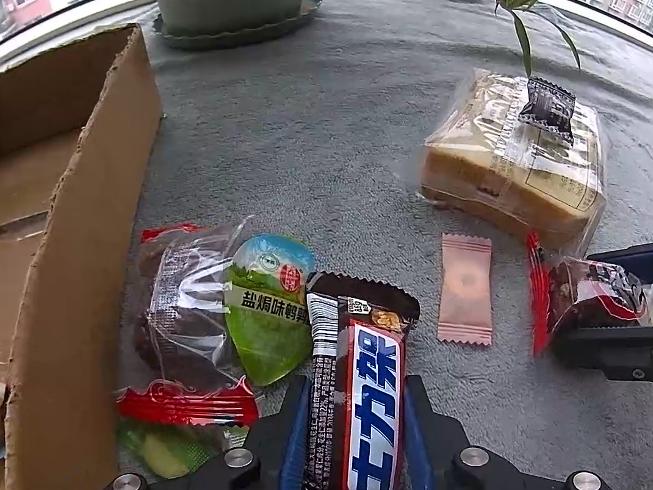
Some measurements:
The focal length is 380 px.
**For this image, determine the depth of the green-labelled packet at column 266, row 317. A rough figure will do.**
~5 in.

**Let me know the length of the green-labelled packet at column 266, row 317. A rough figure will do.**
~2 in.

